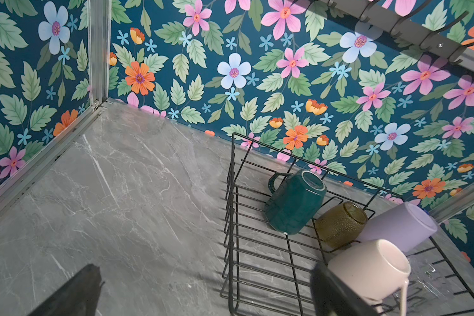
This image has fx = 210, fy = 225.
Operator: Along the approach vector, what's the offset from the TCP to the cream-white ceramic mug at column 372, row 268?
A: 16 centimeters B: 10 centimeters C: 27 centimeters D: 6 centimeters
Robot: A
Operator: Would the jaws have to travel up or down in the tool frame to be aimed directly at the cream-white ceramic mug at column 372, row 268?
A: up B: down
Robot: B
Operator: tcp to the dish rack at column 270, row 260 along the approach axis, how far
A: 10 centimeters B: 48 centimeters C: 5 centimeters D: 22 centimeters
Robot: D
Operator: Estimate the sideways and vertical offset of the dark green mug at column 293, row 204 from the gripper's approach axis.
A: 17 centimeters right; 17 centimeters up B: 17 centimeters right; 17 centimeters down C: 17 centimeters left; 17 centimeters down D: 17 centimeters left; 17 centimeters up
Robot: B
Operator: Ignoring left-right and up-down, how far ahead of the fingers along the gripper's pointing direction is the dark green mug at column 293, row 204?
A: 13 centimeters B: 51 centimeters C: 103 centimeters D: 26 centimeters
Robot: D
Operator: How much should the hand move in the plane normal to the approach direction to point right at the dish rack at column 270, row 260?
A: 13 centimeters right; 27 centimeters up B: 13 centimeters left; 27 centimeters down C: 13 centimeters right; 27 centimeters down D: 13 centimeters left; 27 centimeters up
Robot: C
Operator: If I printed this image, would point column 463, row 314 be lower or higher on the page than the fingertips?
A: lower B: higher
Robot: A
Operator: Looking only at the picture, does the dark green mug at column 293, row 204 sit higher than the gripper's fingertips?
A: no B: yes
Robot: B
